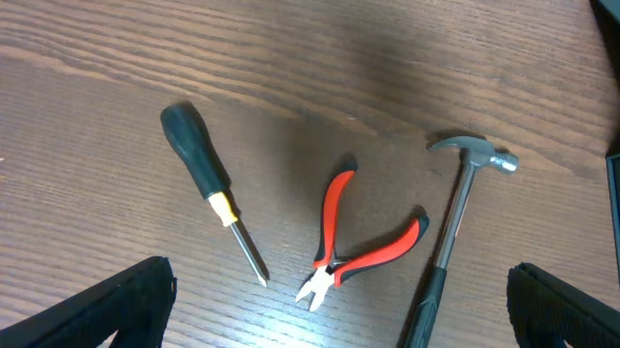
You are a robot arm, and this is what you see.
> The gripper tips — how far from the pliers in centimeters?
15.9
